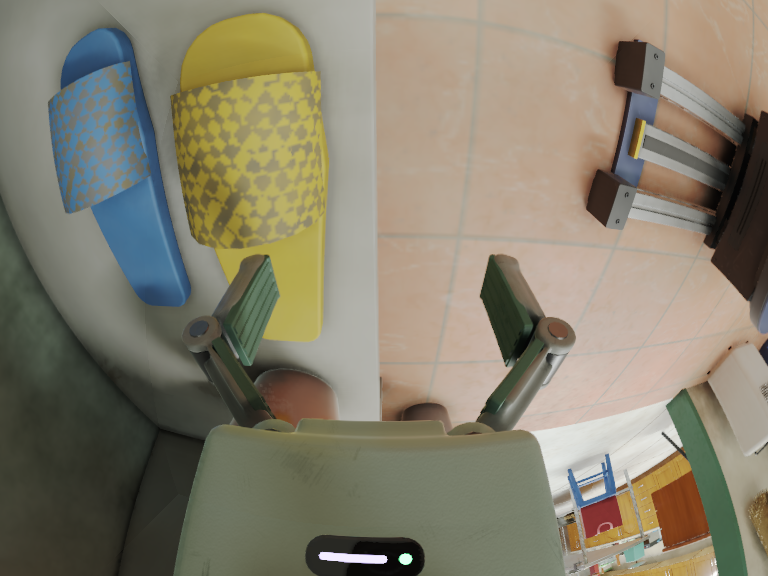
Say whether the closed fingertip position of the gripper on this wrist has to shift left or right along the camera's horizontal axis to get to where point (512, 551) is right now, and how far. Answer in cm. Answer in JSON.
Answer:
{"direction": "right", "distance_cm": 2.4}

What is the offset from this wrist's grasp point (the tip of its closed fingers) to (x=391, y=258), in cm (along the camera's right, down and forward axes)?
(1.4, -3.9, 32.4)

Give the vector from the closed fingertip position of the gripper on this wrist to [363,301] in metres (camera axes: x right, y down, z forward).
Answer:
(-0.014, 0.017, 0.113)

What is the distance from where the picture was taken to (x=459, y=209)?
1.334 feet

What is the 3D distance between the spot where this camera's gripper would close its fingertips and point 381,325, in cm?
42.4

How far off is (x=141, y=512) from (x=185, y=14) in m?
0.755

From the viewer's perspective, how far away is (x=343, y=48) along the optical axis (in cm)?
13.2

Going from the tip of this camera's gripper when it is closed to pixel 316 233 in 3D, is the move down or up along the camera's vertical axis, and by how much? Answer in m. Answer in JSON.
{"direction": "up", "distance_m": 0.029}

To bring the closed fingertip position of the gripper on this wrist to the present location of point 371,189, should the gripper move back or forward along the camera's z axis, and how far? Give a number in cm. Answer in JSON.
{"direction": "forward", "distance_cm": 5.2}

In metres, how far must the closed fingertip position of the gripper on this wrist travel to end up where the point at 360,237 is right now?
0.082

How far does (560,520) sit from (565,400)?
95.36 inches

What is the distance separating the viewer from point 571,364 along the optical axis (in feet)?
2.120

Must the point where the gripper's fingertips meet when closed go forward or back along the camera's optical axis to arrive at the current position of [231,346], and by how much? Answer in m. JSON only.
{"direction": "back", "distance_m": 0.029}

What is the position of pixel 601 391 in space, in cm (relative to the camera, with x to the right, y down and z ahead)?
(68.7, 32.7, 75.4)

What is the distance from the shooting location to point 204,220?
0.141 m

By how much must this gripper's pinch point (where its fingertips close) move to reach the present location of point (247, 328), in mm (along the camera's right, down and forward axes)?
(-49, 21, -30)

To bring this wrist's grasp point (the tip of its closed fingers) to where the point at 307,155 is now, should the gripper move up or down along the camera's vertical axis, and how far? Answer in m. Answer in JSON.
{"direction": "up", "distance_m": 0.063}

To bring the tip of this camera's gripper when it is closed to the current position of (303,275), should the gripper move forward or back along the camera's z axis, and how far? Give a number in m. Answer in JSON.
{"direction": "forward", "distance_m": 0.077}

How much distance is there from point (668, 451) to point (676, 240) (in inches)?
129.95

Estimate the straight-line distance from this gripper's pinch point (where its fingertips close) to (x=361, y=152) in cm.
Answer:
8.5
